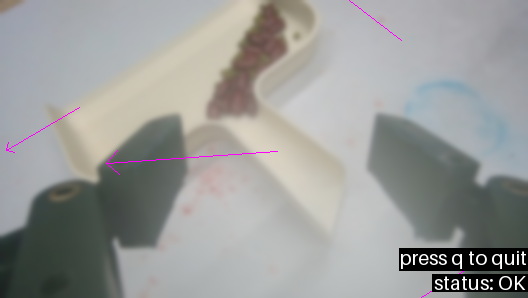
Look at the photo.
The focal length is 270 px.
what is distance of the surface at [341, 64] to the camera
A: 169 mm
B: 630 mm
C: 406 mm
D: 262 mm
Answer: A
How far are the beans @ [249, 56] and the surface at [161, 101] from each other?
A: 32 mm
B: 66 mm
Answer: B
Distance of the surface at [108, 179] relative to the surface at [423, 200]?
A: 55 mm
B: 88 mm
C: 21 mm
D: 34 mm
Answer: B
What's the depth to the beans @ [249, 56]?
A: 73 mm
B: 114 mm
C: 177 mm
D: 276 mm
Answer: C
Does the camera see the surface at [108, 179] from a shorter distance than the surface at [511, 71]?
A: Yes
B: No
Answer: A
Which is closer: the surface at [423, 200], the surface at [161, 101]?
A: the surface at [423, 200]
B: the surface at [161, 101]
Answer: A
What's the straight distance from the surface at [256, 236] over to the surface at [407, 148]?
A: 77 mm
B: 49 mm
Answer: A
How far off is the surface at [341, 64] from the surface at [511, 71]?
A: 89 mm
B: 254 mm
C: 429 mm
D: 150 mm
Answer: A
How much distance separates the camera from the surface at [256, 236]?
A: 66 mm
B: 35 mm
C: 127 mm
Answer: C
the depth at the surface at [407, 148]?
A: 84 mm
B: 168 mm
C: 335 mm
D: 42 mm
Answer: A
